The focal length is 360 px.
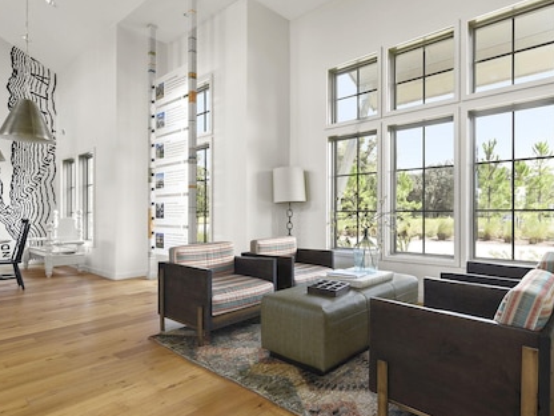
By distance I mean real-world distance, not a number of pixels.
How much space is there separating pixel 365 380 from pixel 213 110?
178 inches

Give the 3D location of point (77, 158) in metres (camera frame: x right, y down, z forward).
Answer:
(-3.84, -0.98, 7.60)

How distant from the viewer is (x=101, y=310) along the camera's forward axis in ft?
14.0

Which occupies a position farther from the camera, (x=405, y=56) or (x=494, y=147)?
(x=405, y=56)

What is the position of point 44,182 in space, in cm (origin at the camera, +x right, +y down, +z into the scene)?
(-479, -54, 821)

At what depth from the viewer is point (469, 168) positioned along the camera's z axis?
140 inches

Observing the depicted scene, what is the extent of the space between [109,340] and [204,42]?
4.55 meters

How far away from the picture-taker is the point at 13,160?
25.4 feet

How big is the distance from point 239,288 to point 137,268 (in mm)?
3859

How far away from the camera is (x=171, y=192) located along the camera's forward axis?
6257 millimetres

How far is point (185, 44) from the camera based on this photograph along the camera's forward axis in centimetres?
633

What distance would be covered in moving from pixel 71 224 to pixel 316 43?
574cm

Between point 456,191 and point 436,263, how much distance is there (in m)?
0.81

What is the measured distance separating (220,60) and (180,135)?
1358 mm

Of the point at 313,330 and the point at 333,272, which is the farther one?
the point at 333,272

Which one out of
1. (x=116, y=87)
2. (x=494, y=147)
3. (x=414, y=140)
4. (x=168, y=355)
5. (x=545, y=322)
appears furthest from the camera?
(x=116, y=87)

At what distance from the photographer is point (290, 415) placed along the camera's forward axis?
1917 millimetres

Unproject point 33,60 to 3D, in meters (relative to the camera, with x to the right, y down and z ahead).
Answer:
(-4.88, -3.01, 8.02)

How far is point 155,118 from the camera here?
656cm

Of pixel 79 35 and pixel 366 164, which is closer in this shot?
pixel 366 164

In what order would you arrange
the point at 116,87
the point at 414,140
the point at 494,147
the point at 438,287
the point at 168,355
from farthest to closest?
1. the point at 116,87
2. the point at 414,140
3. the point at 494,147
4. the point at 168,355
5. the point at 438,287

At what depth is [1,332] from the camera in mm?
3600

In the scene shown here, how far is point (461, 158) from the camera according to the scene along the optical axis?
358 centimetres
